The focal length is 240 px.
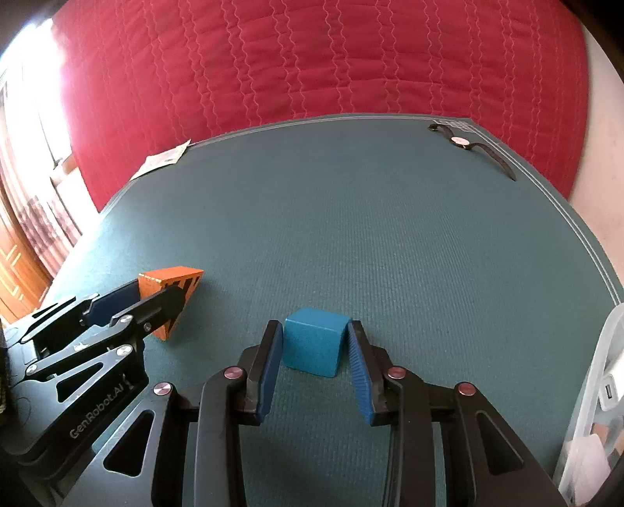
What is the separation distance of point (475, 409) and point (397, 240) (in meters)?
0.136

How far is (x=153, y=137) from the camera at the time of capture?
0.460 m

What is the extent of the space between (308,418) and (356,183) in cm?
21.1

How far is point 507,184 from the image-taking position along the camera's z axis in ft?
0.682

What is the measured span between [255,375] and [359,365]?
1.60 inches

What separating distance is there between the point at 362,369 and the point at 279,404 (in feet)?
0.174

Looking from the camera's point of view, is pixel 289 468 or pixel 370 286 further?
pixel 370 286

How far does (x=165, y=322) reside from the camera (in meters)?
0.121

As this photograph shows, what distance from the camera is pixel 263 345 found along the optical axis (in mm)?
97

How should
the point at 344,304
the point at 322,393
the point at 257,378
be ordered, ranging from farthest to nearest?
the point at 344,304, the point at 322,393, the point at 257,378

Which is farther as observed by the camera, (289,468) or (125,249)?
(125,249)

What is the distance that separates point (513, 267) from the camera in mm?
137

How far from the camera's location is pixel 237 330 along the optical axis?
0.463 ft

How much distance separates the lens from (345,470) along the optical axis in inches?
3.19

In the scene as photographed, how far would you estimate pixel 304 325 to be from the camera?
11.6 cm

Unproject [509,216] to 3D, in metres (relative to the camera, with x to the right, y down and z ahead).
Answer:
(0.190, -0.047, 0.173)

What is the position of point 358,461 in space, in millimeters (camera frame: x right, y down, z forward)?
(21, 91, 83)
